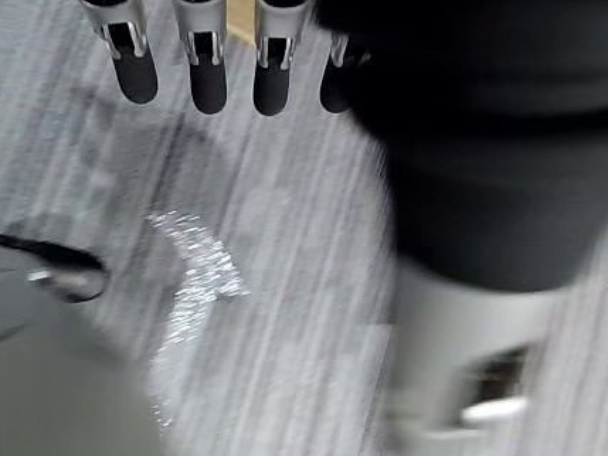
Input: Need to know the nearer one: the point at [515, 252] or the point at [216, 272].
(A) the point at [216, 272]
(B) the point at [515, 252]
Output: B
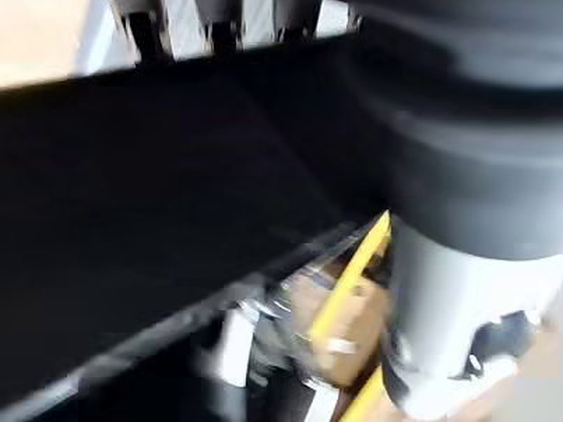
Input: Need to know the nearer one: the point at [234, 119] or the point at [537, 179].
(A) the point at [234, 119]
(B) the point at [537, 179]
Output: B
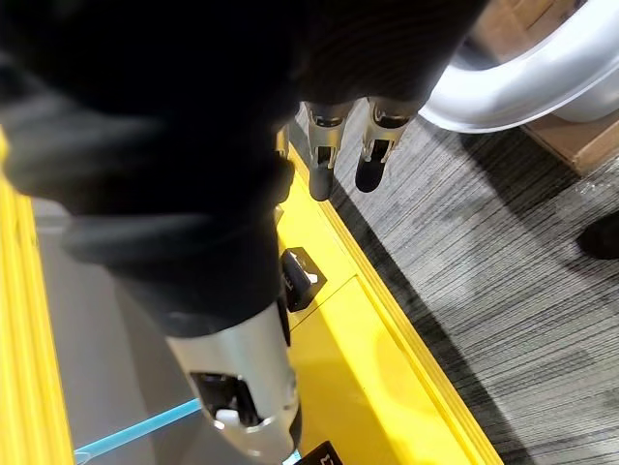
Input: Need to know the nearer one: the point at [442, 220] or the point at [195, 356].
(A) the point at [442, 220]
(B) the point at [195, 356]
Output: B
